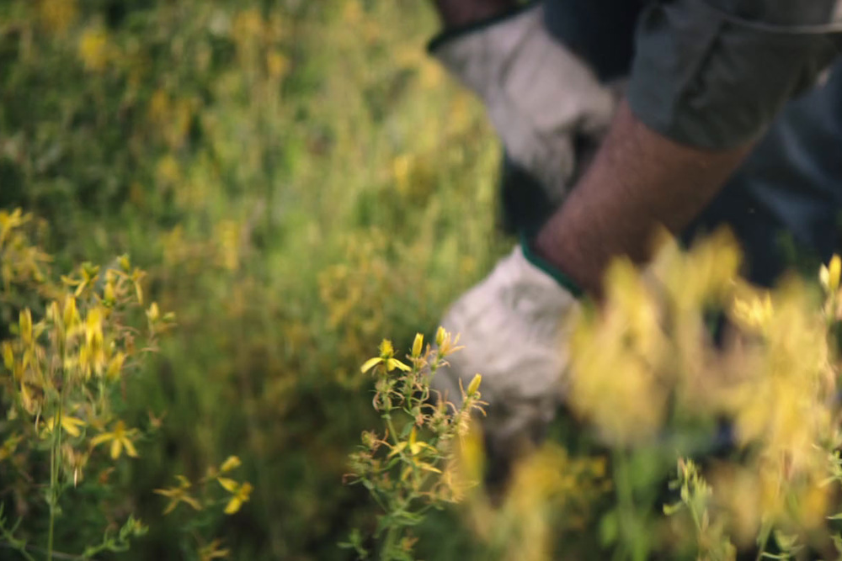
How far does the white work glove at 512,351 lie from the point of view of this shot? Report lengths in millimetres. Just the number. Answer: 914
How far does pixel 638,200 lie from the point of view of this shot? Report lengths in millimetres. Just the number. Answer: 882
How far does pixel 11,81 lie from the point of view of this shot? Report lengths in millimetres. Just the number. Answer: 1036
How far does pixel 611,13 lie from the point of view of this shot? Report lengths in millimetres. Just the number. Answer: 1044
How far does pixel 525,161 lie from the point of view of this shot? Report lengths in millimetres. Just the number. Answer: 1027
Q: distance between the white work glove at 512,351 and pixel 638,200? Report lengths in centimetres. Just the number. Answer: 15.6
